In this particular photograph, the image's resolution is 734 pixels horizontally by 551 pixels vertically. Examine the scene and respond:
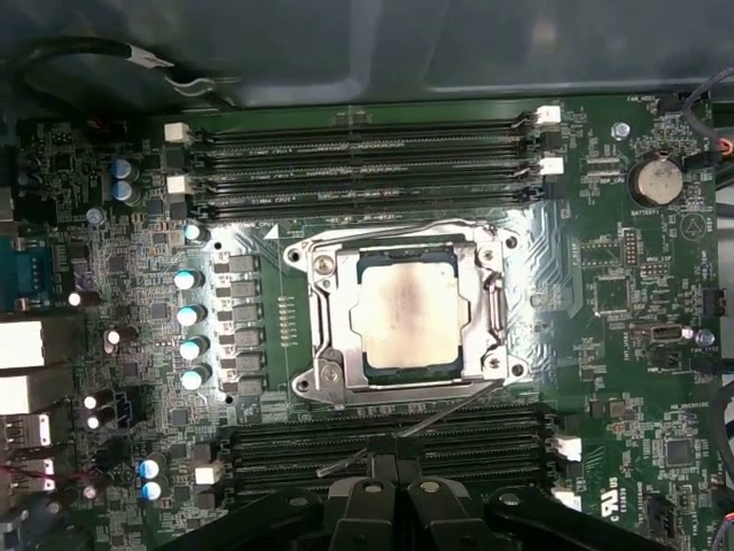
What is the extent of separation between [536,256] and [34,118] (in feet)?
0.734

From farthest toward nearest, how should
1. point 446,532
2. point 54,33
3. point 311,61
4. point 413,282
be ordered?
point 413,282 → point 311,61 → point 54,33 → point 446,532

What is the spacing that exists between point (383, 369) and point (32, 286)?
149 mm

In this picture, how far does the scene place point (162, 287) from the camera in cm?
19.4

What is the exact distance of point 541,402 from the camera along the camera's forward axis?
0.668 feet

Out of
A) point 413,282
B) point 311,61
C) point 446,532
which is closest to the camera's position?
point 446,532

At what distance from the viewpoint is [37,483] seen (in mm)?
179

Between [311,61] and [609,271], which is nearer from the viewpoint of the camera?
[311,61]

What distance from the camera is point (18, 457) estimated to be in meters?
0.178

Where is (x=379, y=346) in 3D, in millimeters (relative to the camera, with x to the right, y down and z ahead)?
(5, 27, 192)

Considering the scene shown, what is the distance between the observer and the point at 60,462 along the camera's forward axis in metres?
0.183

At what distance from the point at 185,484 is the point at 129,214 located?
0.394 feet

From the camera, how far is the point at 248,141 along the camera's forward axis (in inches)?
7.56

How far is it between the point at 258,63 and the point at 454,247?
0.105 m

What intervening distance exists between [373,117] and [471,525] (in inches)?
6.30

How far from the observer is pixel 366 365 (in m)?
0.195

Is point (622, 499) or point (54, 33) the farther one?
point (622, 499)

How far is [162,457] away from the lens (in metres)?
0.195

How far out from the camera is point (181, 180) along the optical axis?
6.90 inches

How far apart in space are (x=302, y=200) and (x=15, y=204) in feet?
0.354

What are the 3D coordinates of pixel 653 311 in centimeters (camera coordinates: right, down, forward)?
(13.1, 1.4, 20.5)

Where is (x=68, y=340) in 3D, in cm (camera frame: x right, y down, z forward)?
(-12.1, 2.4, 18.1)

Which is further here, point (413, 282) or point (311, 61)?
point (413, 282)
